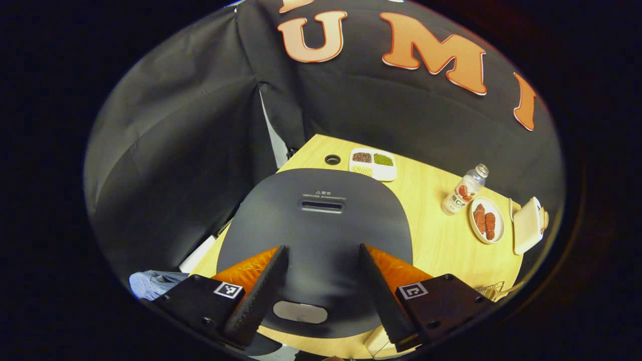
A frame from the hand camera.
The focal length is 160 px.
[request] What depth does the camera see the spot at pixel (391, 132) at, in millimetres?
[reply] 569
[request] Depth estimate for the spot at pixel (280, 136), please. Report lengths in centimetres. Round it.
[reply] 100
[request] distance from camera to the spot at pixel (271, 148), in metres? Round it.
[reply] 1.08
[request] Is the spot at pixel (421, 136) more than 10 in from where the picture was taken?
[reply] Yes
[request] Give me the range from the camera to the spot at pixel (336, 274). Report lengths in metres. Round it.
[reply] 0.14
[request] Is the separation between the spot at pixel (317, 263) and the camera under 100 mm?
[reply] No
